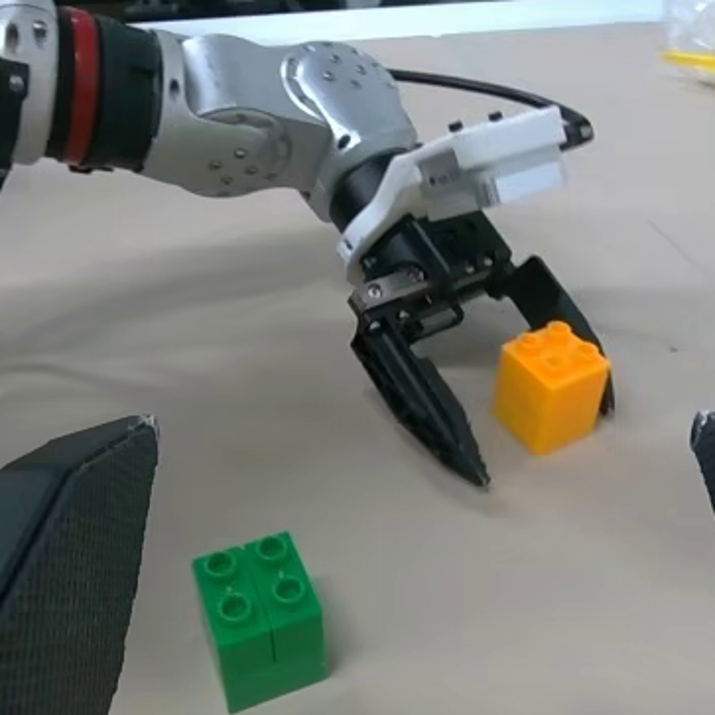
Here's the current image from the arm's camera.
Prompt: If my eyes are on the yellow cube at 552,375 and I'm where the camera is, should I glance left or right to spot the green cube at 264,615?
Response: left

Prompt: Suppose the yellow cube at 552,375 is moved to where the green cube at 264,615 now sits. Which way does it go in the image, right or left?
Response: left

